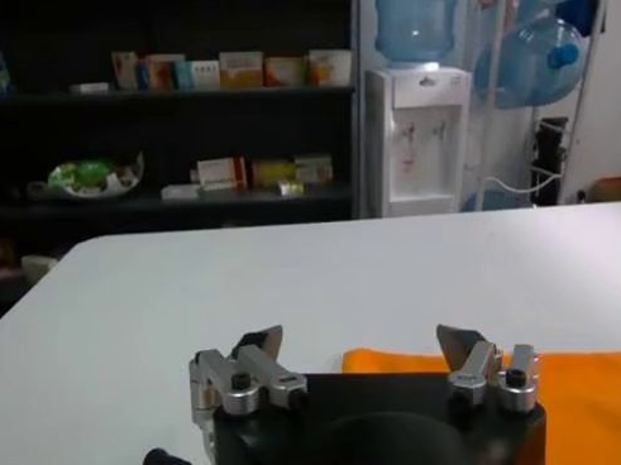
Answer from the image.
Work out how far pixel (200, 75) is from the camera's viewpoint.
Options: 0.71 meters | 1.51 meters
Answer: 1.51 meters
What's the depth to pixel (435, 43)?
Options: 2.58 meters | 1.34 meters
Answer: 1.34 meters
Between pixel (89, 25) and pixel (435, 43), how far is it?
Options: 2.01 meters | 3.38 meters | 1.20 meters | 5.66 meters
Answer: 1.20 meters
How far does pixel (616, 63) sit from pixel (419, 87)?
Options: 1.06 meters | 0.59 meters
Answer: 1.06 meters
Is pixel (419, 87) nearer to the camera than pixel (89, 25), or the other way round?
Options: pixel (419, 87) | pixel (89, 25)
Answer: pixel (419, 87)
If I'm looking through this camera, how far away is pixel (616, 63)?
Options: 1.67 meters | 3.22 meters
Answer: 1.67 meters
